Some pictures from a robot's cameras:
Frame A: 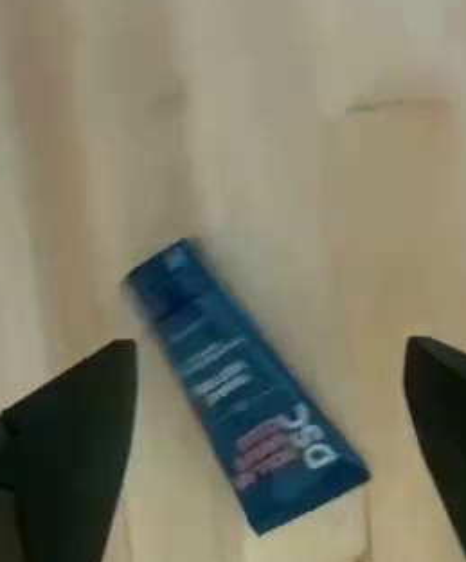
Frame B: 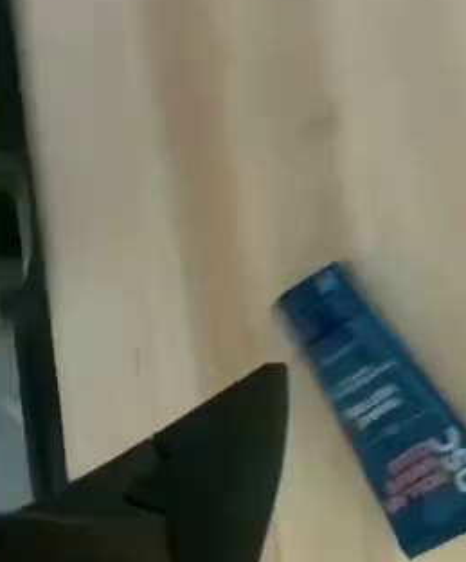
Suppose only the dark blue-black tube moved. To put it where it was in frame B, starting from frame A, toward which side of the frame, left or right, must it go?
right
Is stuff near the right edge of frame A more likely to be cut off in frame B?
yes
